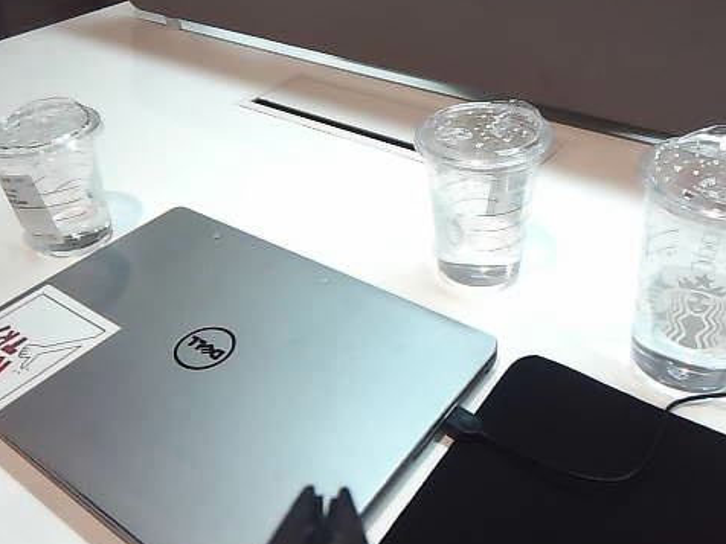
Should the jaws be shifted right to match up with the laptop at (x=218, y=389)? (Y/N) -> N
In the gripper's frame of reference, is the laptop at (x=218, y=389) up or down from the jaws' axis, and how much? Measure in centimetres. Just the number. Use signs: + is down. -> 22.0
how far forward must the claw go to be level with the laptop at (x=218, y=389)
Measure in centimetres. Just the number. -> 25.9
